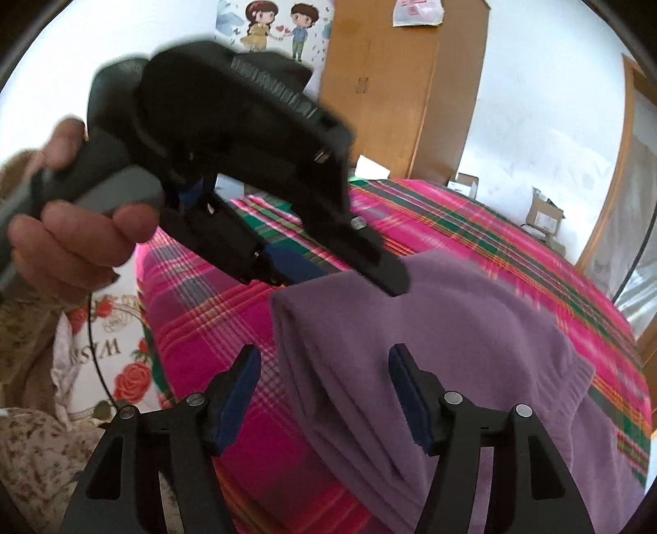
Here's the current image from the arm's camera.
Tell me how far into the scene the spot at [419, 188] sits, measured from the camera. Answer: about 53.5cm
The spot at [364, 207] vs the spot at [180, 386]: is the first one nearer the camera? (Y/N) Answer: N
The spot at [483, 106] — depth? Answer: about 103.7cm
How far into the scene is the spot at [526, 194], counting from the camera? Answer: about 104.7cm
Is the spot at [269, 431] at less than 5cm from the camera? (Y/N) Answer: N
